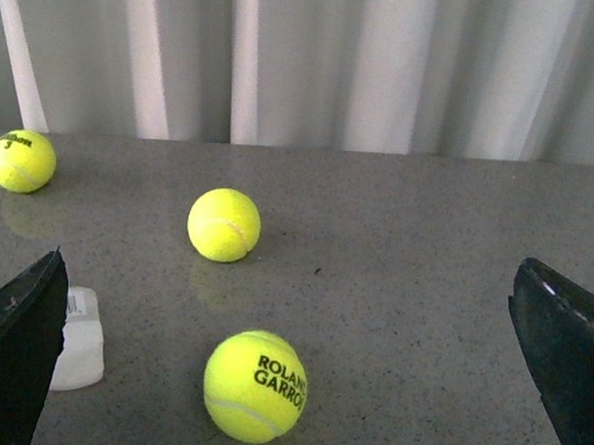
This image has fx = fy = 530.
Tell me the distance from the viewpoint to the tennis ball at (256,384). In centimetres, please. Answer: 32.9 cm.
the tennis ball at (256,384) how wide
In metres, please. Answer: 0.066 m.
